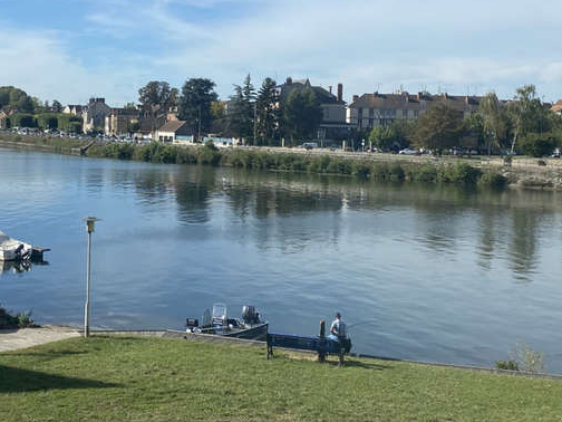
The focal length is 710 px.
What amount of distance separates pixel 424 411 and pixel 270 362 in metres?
5.18

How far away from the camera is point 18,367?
1570 cm

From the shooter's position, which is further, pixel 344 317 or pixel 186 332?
pixel 344 317

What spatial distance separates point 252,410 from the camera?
13.3 meters

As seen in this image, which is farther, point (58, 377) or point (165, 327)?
point (165, 327)

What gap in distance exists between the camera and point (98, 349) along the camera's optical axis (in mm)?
18640

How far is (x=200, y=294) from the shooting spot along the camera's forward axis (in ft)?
118

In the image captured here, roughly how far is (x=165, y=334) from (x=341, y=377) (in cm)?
751

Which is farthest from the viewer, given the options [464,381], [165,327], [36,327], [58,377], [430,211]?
[430,211]

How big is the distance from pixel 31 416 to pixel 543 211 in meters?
71.5

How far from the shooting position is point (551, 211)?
251 ft

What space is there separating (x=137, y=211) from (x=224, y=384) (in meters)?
52.6

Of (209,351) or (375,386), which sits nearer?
(375,386)

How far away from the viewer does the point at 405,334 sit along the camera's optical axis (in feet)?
98.2

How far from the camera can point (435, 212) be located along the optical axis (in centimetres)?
7255

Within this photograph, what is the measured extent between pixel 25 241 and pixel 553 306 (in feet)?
111

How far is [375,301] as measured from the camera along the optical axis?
35.5 m

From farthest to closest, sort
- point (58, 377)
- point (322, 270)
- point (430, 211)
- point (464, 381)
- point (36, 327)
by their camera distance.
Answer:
point (430, 211) > point (322, 270) > point (36, 327) > point (464, 381) > point (58, 377)

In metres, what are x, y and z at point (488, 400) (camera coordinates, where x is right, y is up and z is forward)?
(4.30, -3.89, 15.81)

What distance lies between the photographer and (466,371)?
20.0 meters

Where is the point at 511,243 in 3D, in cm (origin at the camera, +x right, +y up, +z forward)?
(1708, -229, 5529)

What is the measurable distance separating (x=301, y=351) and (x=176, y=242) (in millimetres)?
30696

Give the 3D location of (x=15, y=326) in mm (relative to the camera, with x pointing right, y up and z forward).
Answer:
(-8829, -3796, 23514)
